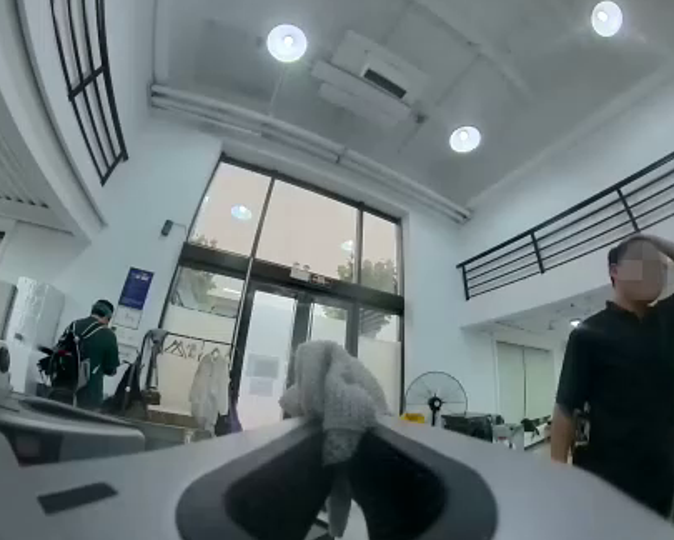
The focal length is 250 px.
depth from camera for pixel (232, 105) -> ~10.5 ft
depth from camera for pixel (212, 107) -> ~10.5 ft
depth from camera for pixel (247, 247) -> ~11.1 ft
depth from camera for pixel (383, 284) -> ~13.8 ft
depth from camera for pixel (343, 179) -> ~13.7 ft
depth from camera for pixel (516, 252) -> ~12.0 ft
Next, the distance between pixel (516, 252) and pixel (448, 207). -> ~5.4 ft
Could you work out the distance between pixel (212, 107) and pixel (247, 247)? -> ~7.1 ft
